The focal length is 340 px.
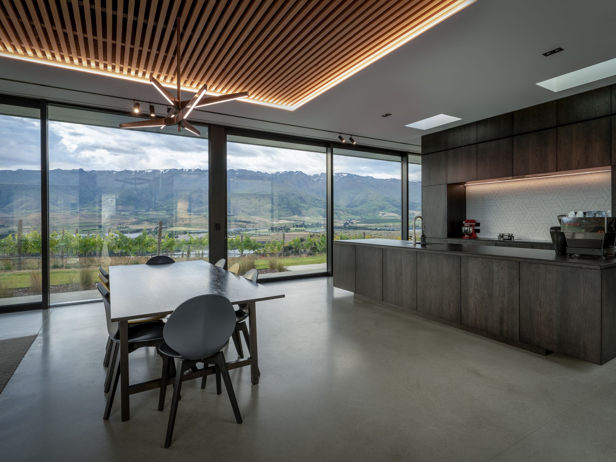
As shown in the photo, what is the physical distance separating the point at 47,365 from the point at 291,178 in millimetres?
5171

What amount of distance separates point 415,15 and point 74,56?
142 inches

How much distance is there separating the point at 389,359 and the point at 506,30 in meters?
3.23

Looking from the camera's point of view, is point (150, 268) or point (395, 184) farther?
point (395, 184)

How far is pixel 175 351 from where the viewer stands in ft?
7.22

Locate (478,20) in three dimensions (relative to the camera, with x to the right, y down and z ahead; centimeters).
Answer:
(150, -184, 285)

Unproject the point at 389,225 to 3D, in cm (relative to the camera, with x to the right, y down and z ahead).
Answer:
(213, -14, 861)

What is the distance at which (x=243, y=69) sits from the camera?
13.8ft

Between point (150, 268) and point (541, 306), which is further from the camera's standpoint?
point (150, 268)

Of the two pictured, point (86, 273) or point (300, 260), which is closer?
point (86, 273)

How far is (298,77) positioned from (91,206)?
387 cm

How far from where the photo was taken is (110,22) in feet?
10.4

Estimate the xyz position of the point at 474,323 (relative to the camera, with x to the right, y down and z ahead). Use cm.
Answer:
(182, 101, 356)

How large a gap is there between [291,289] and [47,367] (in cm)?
370

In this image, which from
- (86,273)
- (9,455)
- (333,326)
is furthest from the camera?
(86,273)

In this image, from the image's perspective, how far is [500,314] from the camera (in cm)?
329

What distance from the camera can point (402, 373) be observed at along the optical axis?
9.09ft

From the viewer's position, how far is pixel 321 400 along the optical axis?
2400 mm

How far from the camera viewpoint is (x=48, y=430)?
2167 millimetres

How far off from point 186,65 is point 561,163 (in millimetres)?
5350

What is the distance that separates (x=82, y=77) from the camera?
14.0 ft

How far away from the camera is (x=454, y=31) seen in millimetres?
3029

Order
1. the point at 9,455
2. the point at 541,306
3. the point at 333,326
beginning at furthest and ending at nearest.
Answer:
the point at 333,326
the point at 541,306
the point at 9,455
